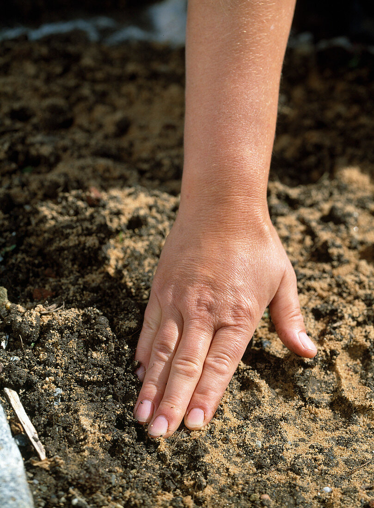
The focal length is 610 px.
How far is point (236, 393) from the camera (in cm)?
47.8
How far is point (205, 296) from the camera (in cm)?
46.9
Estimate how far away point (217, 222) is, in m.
0.486
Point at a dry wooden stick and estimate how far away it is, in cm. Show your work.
Pixel: (25, 421)
Endpoints: (7, 388), (44, 458)
Size in pixels = sqrt((44 - 7)^2 + (458 - 388)^2) = 79 px
Real size: about 5.6 cm
Depth = focal length * real size / size in pixels = 610 * 5.6 / 79 = 43.2 cm
